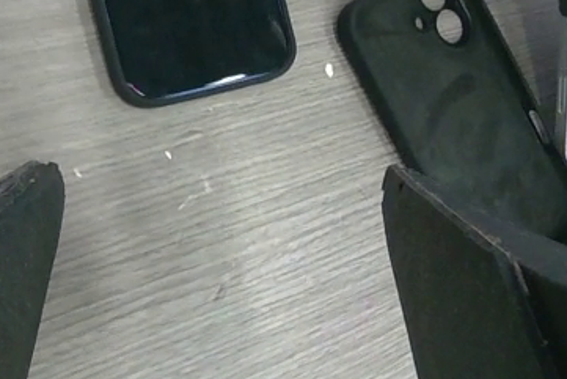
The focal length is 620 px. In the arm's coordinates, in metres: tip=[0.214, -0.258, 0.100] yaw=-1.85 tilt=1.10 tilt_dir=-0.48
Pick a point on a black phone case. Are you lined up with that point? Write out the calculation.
Black phone case: pixel (456, 106)
Going straight down, the gripper lands at: (136, 198)
Gap right in the image ≈ 0.147 m
Gap up in the image ≈ 0.044 m
Image right, in the arm's axes = (cos(yaw), sin(yaw)) = (cos(-1.85), sin(-1.85)) = (-0.276, -0.961)
Image up, in the arm's axes = (-sin(yaw), cos(yaw)) = (0.961, -0.276)
Move = gap right × image right + gap up × image up = 0.147 × (-0.276, -0.961) + 0.044 × (0.961, -0.276) = (0.002, -0.153) m
New position = tip + move = (0.214, -0.258) + (0.002, -0.153) = (0.216, -0.411) m
Distance to move = √(0.002² + (-0.153)²) = 0.153 m
Lined up (within 0.02 m)? 0.153 ≥ 0.02, so no
